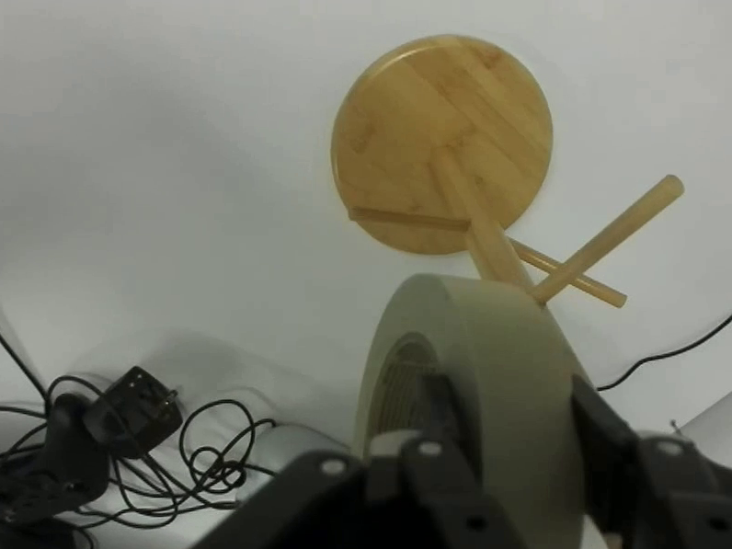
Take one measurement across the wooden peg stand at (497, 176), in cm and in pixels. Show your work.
Actual size ≈ 13.3 cm
Edge pixels: (458, 251), (542, 92)
Size in the image = √((542 - 458)² + (251 - 92)²) = 180 px
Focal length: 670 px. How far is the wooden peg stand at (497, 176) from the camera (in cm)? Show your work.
Distance from the camera = focal length · actual size / size in the image = 670 · 13.3 / 180 = 49.5 cm
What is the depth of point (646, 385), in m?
0.67
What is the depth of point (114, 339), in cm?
56.7
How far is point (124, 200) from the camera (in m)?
0.50
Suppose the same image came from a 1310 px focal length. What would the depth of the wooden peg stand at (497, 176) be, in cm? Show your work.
Distance from the camera = focal length · actual size / size in the image = 1310 · 13.3 / 180 = 96.8 cm
